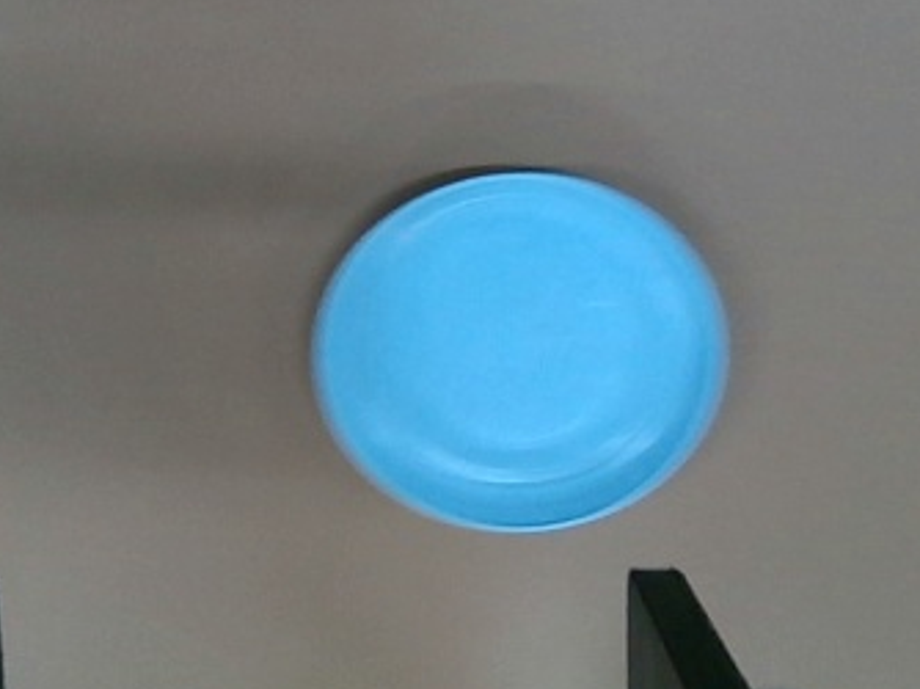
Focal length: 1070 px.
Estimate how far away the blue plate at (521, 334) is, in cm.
52.5
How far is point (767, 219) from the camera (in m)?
0.518
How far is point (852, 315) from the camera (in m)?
0.532
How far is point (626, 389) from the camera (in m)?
0.547
